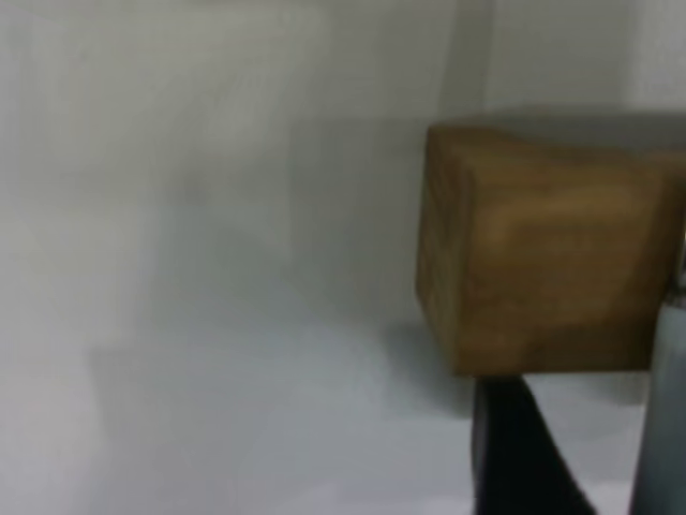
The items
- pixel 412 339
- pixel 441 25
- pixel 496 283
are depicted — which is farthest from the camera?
pixel 412 339

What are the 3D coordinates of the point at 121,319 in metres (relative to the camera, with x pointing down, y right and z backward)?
(0.010, -0.044, -0.127)

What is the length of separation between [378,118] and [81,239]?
0.058 metres

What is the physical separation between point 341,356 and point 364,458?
0.026 m

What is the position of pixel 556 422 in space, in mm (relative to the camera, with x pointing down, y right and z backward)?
(35, 45, -145)

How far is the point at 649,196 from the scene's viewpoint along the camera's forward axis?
85 millimetres

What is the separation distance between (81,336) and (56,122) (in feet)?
0.134

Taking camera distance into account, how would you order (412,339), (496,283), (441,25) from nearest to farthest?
(496,283) → (441,25) → (412,339)

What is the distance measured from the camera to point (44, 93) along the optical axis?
110mm

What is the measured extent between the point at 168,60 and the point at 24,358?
0.064m

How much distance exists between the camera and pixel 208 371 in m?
0.133

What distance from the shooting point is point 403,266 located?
126 mm

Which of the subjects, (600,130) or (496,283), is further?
(600,130)

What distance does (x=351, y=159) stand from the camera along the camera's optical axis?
11.9cm

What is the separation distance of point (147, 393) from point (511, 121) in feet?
0.289

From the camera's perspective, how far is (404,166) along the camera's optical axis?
11.9 centimetres

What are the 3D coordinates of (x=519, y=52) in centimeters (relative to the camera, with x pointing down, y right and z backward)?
(-3.7, 2.9, -11.3)

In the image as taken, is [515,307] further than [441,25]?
No

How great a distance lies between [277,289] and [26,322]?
4.8 centimetres

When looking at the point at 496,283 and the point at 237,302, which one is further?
the point at 237,302

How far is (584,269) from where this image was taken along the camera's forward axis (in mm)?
88

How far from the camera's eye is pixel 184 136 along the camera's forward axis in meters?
0.115

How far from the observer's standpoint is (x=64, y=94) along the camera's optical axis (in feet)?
0.363
